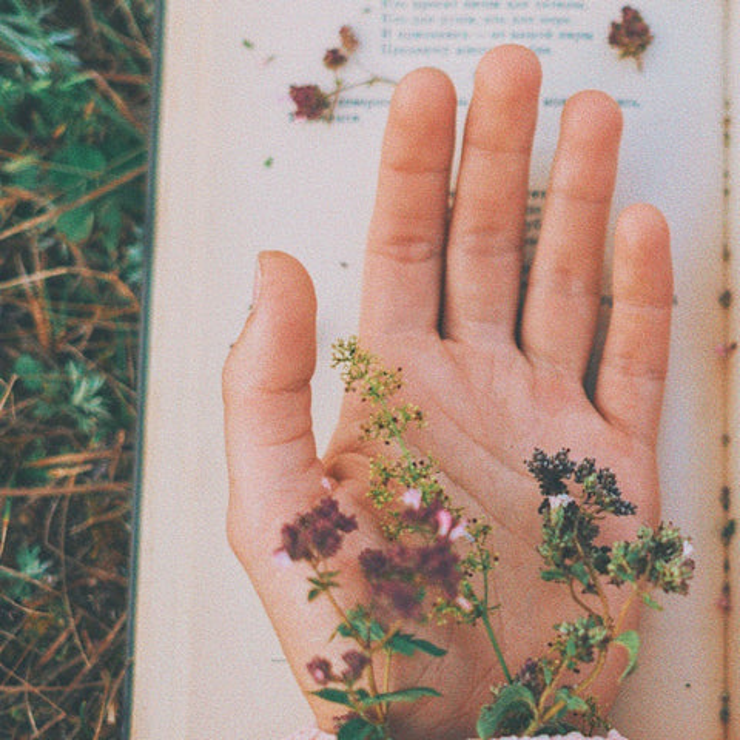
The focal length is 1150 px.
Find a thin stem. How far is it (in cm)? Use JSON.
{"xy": [359, 642], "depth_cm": 25.6}
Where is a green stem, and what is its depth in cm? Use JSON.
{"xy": [491, 628], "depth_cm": 28.6}
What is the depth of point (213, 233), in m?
0.365
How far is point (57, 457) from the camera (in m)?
0.404
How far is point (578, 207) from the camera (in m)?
0.336
